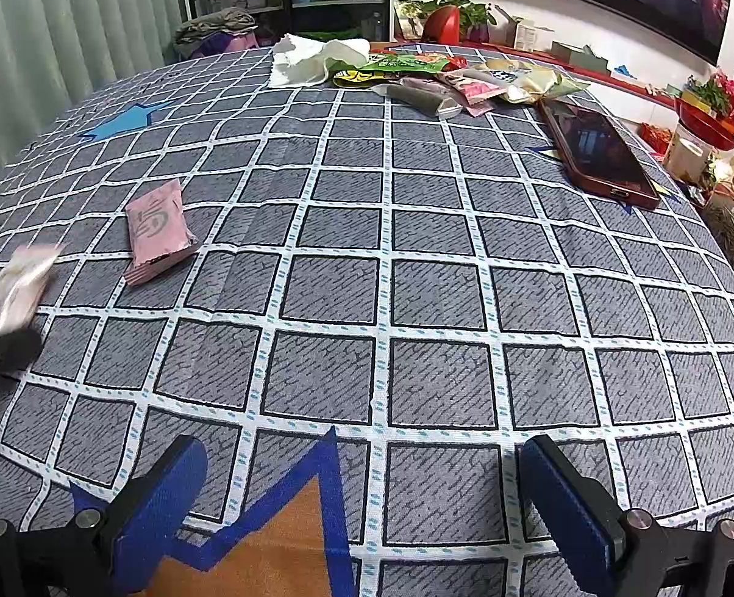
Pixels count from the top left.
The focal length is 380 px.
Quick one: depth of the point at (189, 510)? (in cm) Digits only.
8.4
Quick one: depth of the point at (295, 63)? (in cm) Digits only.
31.5
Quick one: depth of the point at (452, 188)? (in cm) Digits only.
20.2
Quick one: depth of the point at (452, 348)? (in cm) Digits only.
13.3
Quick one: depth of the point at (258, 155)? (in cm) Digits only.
22.6
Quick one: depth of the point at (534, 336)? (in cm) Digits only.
13.6
